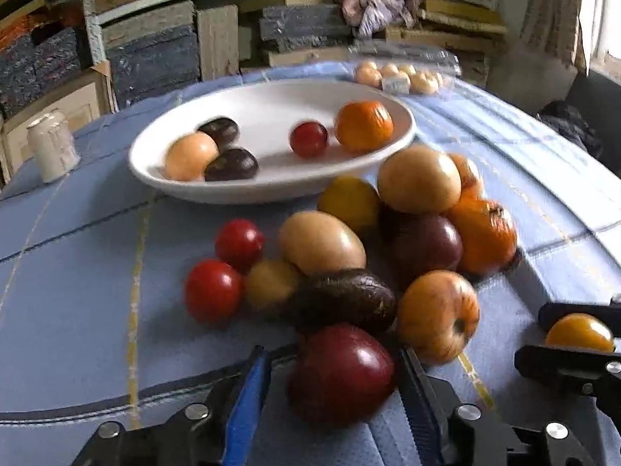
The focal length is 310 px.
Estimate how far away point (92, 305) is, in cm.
15.0
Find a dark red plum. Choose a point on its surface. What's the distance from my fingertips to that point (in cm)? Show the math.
Where the fingertips would meet: at (334, 354), depth: about 13.1 cm
Dark red plum: at (340, 374), depth: about 9.8 cm
Forward = object depth - fingertip depth = 9.8 - 13.1 = -3.3 cm
Right of the fingertips: about 0.2 cm
Down from the fingertips: about -0.2 cm
Distance = sqrt(forward^2 + right^2 + down^2) = sqrt((-3.3)^2 + 0.2^2 + (-0.2)^2) = 3.3 cm
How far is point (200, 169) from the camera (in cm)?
21.2
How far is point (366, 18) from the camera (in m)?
0.930
